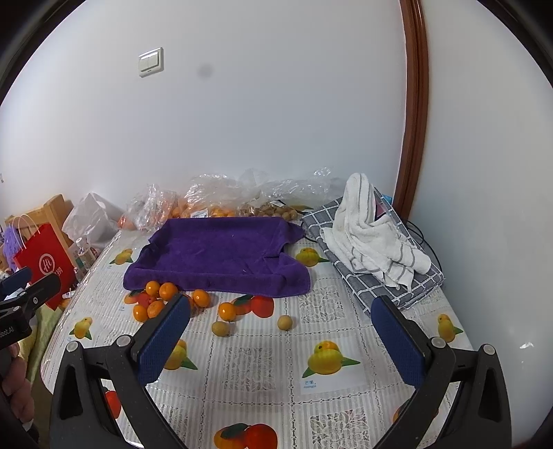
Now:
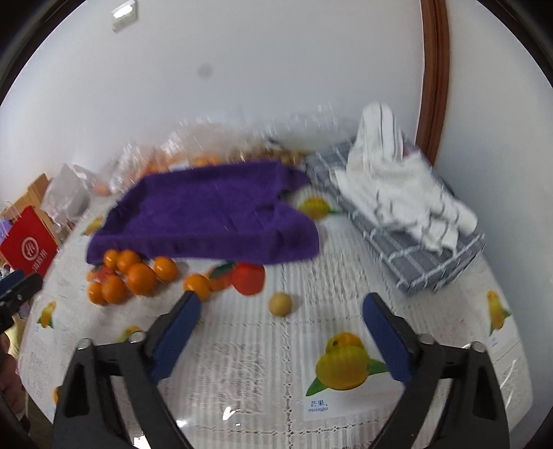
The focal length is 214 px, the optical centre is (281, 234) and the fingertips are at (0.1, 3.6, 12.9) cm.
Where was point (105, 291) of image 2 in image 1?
[151, 312]
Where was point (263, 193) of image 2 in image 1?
[269, 244]
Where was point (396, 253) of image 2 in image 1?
[362, 290]
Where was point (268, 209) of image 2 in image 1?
[274, 258]
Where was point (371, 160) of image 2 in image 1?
[350, 223]
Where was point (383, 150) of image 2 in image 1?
[359, 215]
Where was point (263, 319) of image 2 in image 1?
[273, 332]
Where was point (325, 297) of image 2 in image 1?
[314, 318]
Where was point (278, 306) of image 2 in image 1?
[283, 324]
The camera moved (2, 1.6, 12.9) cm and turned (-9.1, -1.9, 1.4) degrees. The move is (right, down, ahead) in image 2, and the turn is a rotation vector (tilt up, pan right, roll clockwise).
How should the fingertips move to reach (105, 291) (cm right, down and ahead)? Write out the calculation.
Match in image 1: (151, 312)
Lens distortion: too large to triangulate
Estimated depth ≈ 20.7 cm
Right of the camera ≈ -23.7 cm
Down from the camera ≈ 7.7 cm
From the fingertips = (right, down, depth) - fingertips = (-23.7, 7.7, 20.7) - (0.1, 3.6, 12.9) = (-23.8, 4.1, 7.8) cm
Between the fingers? no
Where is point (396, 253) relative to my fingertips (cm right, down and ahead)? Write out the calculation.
Match in image 1: (362, 290)
Lens distortion: too large to triangulate
Estimated depth ≈ 23.0 cm
Right of the camera ≈ 13.9 cm
Down from the camera ≈ 2.3 cm
From the fingertips = (right, down, depth) - fingertips = (13.9, 2.3, 23.0) - (0.1, 3.6, 12.9) = (13.8, -1.3, 10.1) cm
Between the fingers? no
